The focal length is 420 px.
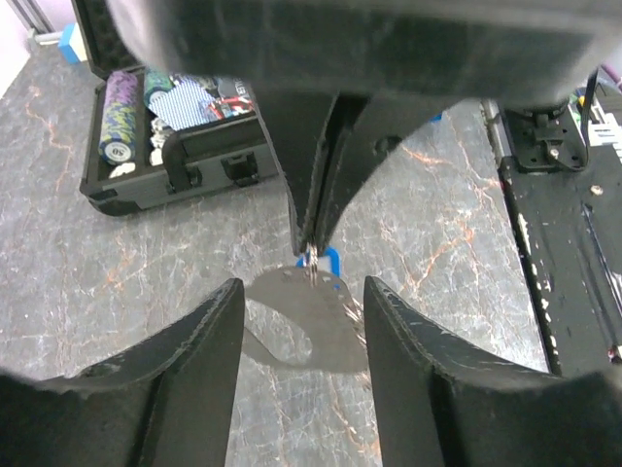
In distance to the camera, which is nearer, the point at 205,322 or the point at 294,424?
the point at 205,322

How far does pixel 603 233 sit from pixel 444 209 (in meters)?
0.14

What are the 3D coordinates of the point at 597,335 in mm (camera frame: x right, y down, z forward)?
(232, 82, 339)

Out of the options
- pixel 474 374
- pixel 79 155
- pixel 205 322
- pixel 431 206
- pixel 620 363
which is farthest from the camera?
pixel 79 155

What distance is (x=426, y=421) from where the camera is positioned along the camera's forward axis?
0.229 ft

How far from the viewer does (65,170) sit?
1.748 feet

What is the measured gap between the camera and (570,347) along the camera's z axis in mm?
337

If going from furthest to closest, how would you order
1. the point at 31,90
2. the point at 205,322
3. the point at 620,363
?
the point at 31,90 > the point at 620,363 > the point at 205,322

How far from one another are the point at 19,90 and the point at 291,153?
0.73 metres

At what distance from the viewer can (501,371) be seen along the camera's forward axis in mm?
73

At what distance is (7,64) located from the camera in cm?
68.8

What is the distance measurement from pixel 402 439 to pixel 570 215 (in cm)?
39.4

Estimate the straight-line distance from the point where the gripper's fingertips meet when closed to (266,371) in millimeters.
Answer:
233

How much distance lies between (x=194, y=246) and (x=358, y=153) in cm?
34.9

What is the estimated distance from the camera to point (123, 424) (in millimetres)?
51

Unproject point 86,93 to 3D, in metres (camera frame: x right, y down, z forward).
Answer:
(-0.337, -0.210, 0.625)

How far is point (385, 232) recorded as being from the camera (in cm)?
42.0

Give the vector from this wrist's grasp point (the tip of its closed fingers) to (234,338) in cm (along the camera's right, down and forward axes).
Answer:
(-1.9, 1.2, -2.6)

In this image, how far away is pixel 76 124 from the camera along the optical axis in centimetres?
58.5

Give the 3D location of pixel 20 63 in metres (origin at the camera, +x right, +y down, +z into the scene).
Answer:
(-0.491, -0.287, 0.701)

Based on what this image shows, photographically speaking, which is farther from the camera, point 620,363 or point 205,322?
point 620,363

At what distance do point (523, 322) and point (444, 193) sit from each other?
0.15m

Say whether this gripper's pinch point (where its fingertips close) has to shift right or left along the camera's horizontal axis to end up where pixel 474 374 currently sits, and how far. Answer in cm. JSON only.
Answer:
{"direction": "right", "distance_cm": 3.1}

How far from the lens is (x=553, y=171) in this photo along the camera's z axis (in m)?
0.43

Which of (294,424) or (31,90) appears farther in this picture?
(31,90)

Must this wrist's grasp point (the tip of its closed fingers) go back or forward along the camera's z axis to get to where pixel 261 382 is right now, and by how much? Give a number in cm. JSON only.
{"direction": "forward", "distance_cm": 20.3}

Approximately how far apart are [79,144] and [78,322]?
0.887 ft
